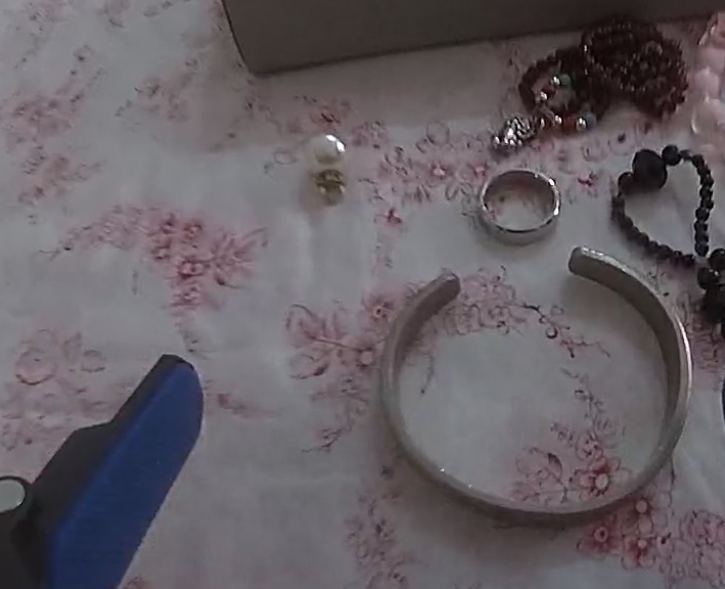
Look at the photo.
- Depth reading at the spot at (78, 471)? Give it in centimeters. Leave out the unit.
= 8.1
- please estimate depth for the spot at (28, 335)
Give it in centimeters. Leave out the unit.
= 16.6
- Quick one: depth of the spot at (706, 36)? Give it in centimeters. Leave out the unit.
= 17.1
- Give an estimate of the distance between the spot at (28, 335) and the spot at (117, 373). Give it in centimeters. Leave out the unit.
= 3.6
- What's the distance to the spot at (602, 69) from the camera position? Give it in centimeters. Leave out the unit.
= 16.7
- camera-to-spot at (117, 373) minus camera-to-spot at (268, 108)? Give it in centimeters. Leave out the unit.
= -4.0
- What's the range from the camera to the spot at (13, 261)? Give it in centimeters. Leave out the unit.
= 18.1
